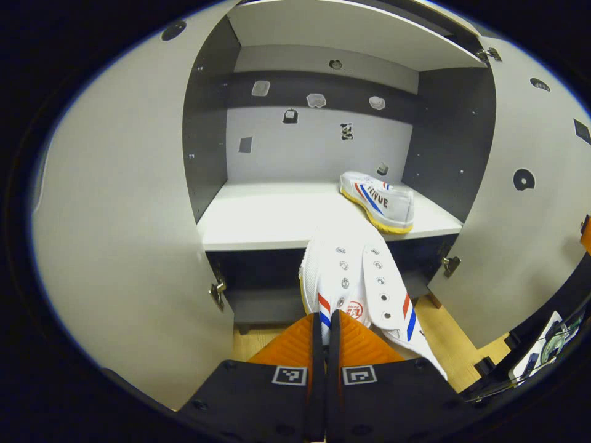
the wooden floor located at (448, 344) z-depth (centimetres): 35.8
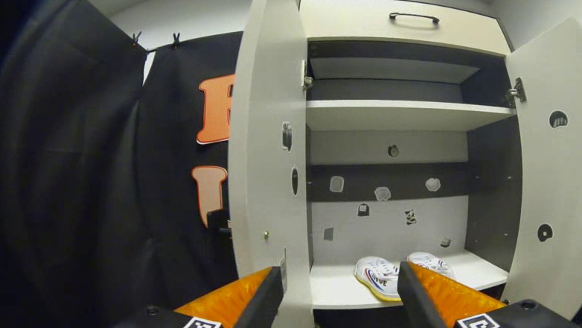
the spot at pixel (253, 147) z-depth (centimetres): 18.3
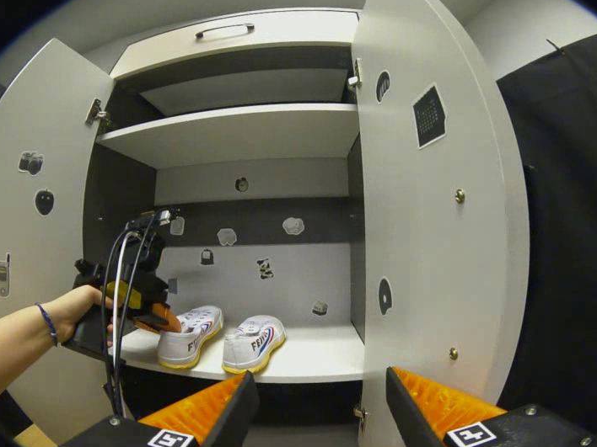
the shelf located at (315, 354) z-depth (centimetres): 38.9
